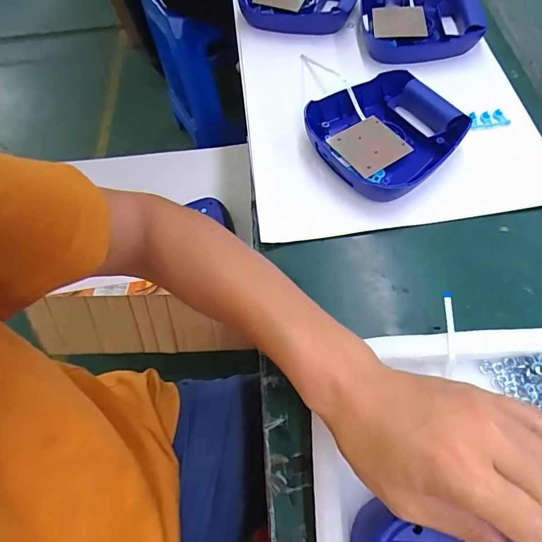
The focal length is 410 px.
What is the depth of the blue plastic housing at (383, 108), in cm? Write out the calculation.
Edges: (310, 101), (408, 192)
Physical size ≈ 17.0 cm
Size in the image = √((408 − 310)² + (192 − 101)²) = 134 px
Depth = focal length × physical size ÷ size in the image = 410 × 17.0 ÷ 134 = 52.0 cm
